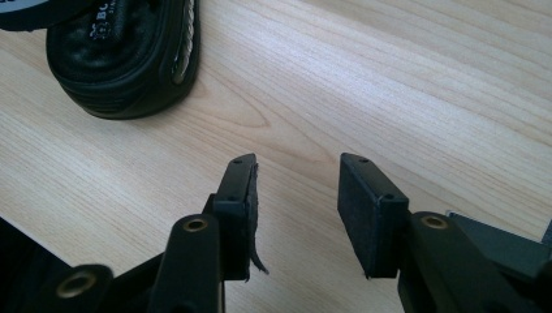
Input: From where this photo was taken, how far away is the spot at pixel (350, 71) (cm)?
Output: Approx. 15.3 cm.
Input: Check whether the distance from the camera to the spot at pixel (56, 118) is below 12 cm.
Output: No.
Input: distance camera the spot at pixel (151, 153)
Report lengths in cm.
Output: Approx. 15.7 cm.
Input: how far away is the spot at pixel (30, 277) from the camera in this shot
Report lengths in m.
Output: Approx. 0.158 m.
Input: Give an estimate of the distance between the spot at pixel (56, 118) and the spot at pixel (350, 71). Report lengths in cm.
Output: Approx. 17.2 cm.
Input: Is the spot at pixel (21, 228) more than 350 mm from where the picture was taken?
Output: No.
